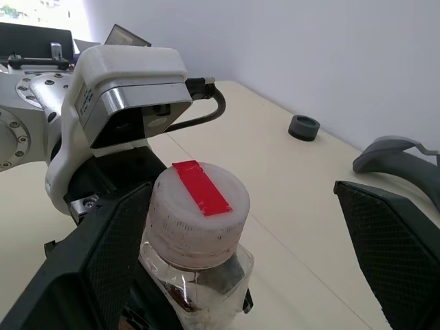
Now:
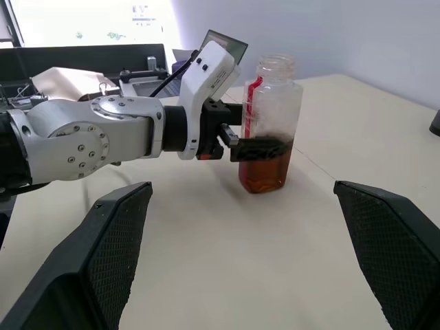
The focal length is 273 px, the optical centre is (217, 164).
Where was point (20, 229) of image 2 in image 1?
out of view
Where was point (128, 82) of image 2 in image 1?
[19, 68]
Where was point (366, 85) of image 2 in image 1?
[250, 92]
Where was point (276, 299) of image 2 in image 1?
hidden
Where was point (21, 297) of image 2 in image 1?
on the gripper
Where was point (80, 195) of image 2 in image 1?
out of view
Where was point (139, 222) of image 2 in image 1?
on the gripper
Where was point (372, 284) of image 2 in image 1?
on the gripper
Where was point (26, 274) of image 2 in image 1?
out of view
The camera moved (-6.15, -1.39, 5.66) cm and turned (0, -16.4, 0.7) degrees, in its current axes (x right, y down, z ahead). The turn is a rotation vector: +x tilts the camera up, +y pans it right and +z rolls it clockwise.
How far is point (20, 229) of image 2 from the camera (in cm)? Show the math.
Same point in image 1: out of view, so can't triangulate
Estimated depth ~ 27.9 cm
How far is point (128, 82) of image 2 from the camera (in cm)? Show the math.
Same point in image 1: (19, 68)
Lens distortion: small
Corrected for the turn = (19, 68) rotated by (0, 16.4, -0.7) degrees = (119, 83)
Disparity in x = 119 - 128 = -9 px, too small to triangulate
Estimated depth ~ 112.1 cm
